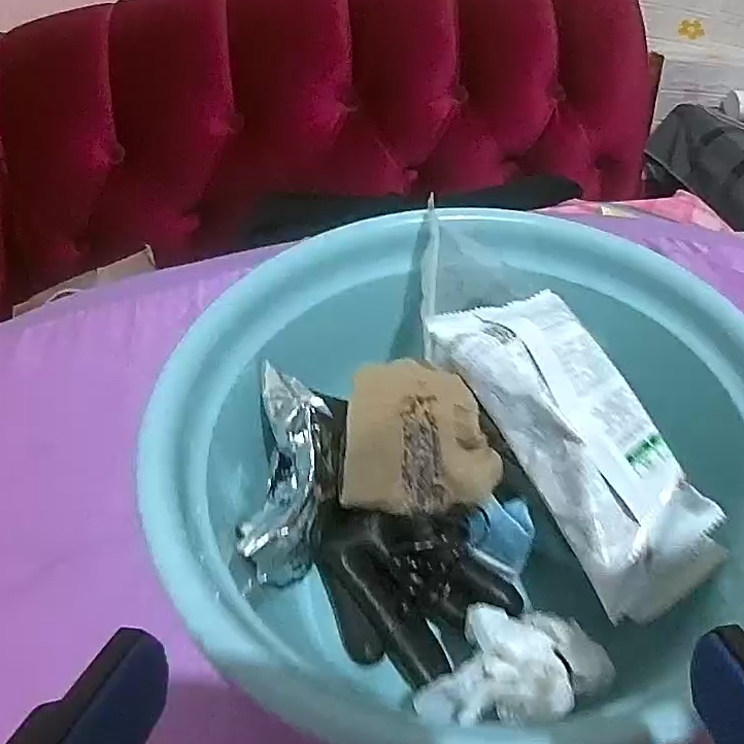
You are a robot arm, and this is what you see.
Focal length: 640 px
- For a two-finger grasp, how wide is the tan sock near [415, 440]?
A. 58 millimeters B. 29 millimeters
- A
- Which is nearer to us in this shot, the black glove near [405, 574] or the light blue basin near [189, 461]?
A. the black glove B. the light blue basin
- B
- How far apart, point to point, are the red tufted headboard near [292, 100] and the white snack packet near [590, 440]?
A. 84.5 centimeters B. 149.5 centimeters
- A
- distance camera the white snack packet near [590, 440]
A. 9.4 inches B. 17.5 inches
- A
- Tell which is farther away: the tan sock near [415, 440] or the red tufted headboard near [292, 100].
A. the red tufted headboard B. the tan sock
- A
